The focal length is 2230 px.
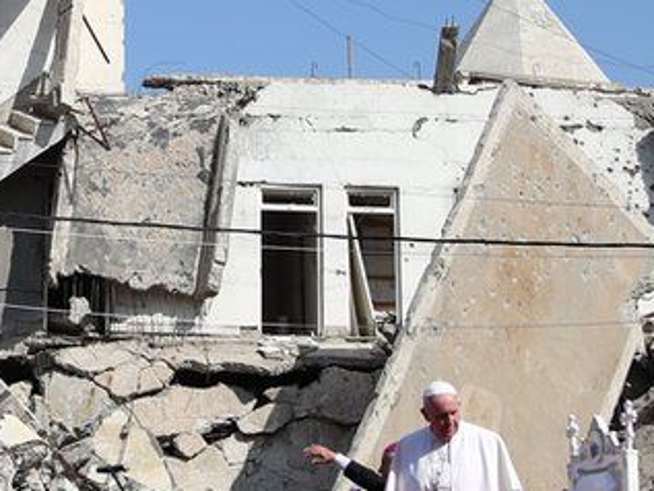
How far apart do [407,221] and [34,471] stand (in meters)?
9.58

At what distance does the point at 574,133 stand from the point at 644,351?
6.83 m

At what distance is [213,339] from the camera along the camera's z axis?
30.8m

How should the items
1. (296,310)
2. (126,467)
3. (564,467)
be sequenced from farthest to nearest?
1. (296,310)
2. (126,467)
3. (564,467)

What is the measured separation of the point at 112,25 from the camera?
34.8 m

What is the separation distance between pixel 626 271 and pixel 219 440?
7.31m

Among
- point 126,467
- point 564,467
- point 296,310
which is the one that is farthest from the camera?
point 296,310

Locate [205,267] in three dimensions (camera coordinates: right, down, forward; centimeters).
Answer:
(-170, 30, 3130)

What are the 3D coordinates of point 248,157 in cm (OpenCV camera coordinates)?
(-113, -127, 3224)

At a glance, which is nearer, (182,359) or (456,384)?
(456,384)

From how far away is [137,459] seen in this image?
92.1 feet

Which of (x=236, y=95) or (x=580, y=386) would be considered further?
(x=236, y=95)

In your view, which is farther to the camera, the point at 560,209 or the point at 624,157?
the point at 624,157

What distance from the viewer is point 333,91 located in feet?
108

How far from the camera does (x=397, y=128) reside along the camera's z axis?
32.7m

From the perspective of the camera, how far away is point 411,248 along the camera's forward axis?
107ft

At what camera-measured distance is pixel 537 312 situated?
24.3 m

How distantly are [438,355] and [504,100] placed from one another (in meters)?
3.14

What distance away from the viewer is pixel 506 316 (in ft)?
80.1

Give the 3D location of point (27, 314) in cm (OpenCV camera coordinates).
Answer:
(-426, 98, 3211)

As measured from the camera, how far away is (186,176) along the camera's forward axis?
31.8 metres

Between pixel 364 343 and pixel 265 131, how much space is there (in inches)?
151

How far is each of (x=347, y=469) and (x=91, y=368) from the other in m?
19.1
